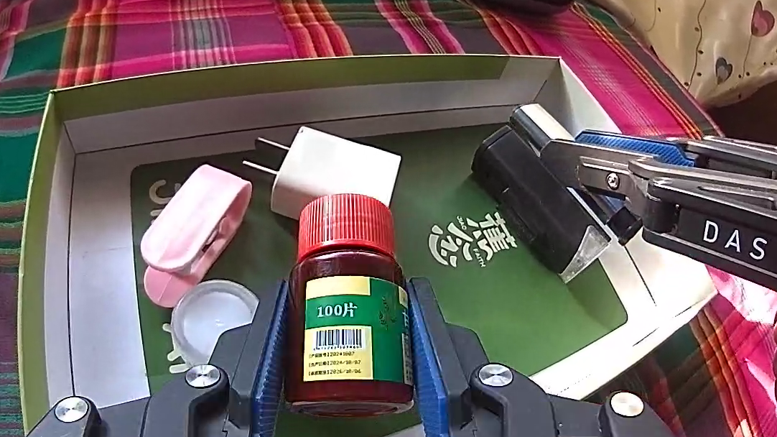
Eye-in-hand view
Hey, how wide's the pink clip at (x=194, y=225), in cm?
about 2.2 cm
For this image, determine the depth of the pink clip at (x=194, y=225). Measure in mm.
about 125 mm
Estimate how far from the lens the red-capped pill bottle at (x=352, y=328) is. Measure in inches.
about 3.7 in
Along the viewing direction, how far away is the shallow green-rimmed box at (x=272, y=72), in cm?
about 16.5 cm
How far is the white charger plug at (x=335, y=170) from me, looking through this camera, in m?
about 0.152 m
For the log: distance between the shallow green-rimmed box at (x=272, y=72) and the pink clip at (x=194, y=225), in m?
about 0.069 m
